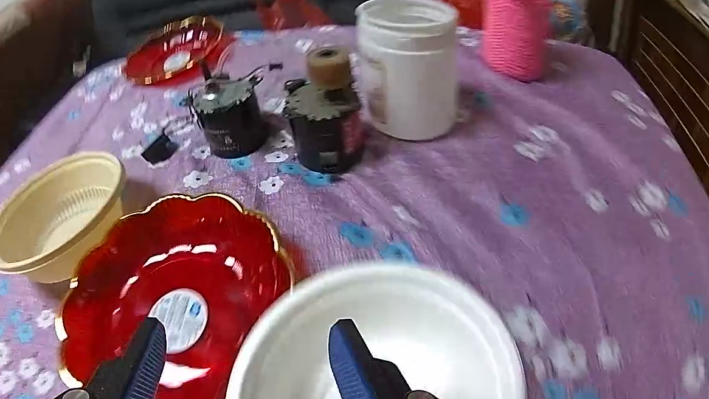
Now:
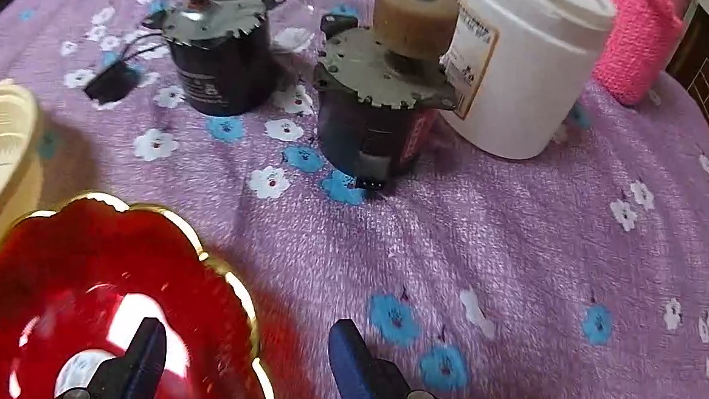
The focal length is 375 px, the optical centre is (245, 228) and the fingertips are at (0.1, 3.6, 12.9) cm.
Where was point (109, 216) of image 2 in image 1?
[184, 205]
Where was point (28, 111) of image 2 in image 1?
[111, 165]
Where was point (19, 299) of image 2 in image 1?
[117, 269]
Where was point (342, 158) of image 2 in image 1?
[312, 162]
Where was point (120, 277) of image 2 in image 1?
[192, 240]
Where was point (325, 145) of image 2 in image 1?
[302, 160]
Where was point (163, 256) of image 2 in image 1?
[217, 221]
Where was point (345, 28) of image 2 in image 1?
[299, 86]
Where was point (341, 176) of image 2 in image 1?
[314, 173]
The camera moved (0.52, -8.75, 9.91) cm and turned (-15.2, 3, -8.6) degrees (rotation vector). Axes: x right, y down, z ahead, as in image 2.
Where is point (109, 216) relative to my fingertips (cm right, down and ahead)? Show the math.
Same point in image 1: (184, 205)
Lens distortion: small
Corrected for the turn = (184, 205) rotated by (15.2, -3, 8.6) degrees = (172, 89)
Shift in y = 89 - 216 = -127 px
Pixels from centre = 89 - 228 = -139 px
Depth = (focal length * move down - pixels from centre * move ahead) / shift = (375 * (-8.75) - (-139) * 9.91) / (-127) = (-3281.25 - (-1377.49)) / (-127) = -1903.76 / (-127) = 15.0 cm
Right of the camera ≈ -5.7 cm
Down from the camera ≈ -0.5 cm
From the fingertips = (right, down, depth) - fingertips = (-5.7, -0.5, 15.0) - (0.1, 3.6, 12.9) = (-5.8, -4.1, 2.1) cm
Would closing now pinch that exact spot? no
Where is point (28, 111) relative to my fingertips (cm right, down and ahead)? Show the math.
Same point in image 1: (111, 165)
Lens distortion: too large to triangulate
Depth by eye ≈ 17.3 cm
Right of the camera ≈ -11.9 cm
Down from the camera ≈ -6.4 cm
From the fingertips = (right, down, depth) - fingertips = (-11.9, -6.4, 17.3) - (0.1, 3.6, 12.9) = (-12.0, -10.0, 4.4) cm
Would closing now pinch that exact spot? no
